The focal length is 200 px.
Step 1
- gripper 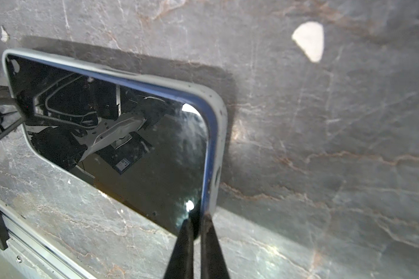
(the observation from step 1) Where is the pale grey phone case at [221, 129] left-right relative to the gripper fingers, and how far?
right by 0.012 metres
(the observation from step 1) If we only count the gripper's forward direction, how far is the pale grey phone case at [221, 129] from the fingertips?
around 0.011 metres
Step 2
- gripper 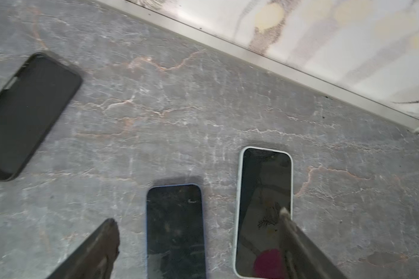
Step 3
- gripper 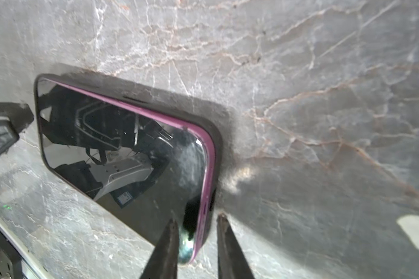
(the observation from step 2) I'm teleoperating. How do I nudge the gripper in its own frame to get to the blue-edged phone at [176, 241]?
left by 0.023 metres, then down by 0.149 metres, then forward by 0.092 metres
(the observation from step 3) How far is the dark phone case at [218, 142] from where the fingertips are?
around 0.040 metres
